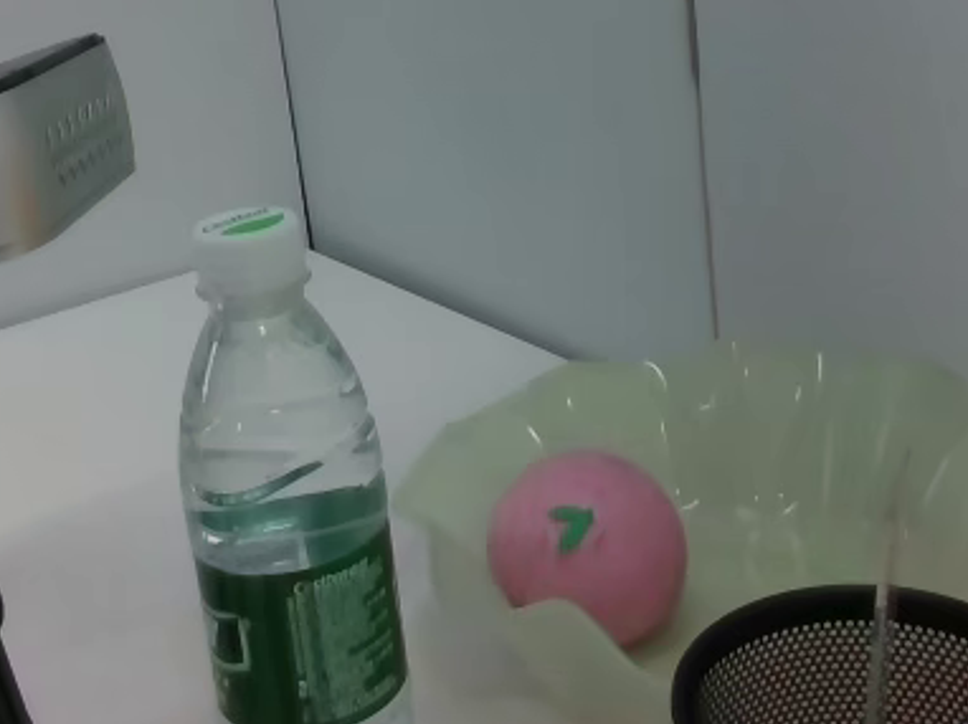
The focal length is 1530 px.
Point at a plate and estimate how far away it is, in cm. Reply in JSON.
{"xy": [860, 418], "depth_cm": 57.4}
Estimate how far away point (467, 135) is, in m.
0.799
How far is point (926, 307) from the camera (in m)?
0.555
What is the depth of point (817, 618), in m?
0.356
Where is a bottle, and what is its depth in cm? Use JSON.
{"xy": [280, 522], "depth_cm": 43.2}
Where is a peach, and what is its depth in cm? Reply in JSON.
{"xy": [584, 537], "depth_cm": 49.9}
